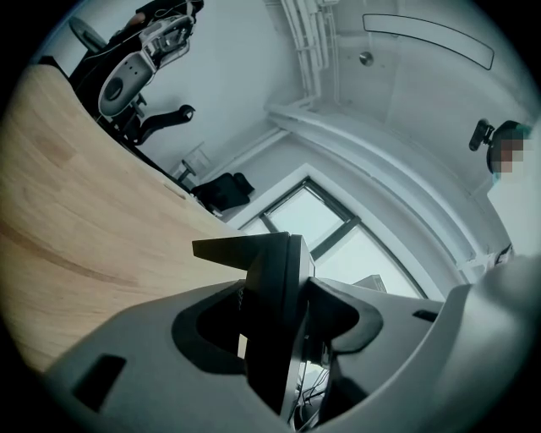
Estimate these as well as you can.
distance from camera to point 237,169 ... 1.91 m.
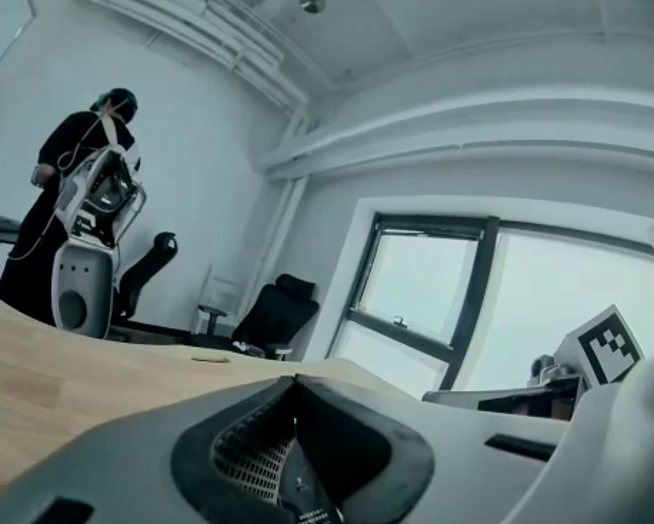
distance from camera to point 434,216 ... 1.59 m.
